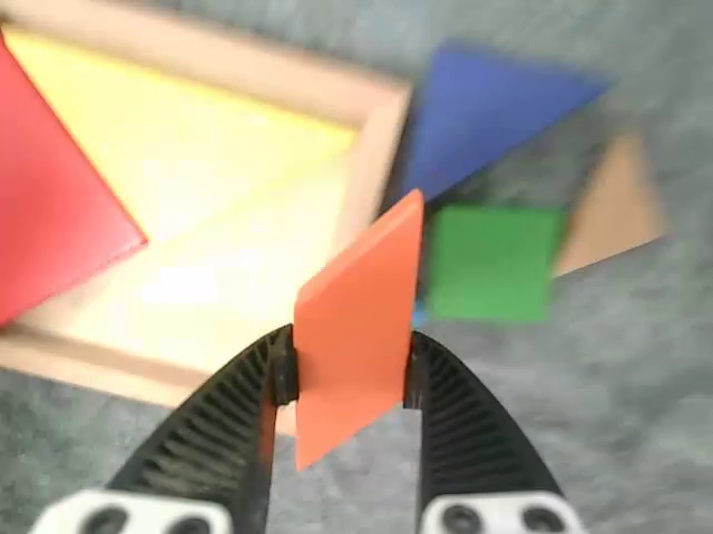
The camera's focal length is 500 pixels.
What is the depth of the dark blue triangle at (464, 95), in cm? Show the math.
Physical size ≈ 3.6 cm
Endpoints: (436, 51), (503, 156)
Size in pixels = √((503 - 436)² + (156 - 51)²) = 125 px
Depth = focal length × physical size / size in pixels = 500 × 3.6 / 125 = 14.4 cm
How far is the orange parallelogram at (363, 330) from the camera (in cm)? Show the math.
Physical size ≈ 2.7 cm
Endpoints: (294, 323), (410, 335)
Size in pixels = √((410 - 294)² + (335 - 323)²) = 117 px
Depth = focal length × physical size / size in pixels = 500 × 2.7 / 117 = 11.5 cm
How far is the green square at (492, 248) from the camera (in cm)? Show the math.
Physical size ≈ 3.6 cm
Endpoints: (489, 319), (494, 208)
Size in pixels = √((494 - 489)² + (319 - 208)²) = 111 px
Depth = focal length × physical size / size in pixels = 500 × 3.6 / 111 = 16.2 cm
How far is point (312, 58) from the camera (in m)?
0.151
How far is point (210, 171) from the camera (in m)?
0.150
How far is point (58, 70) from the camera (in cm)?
14.6
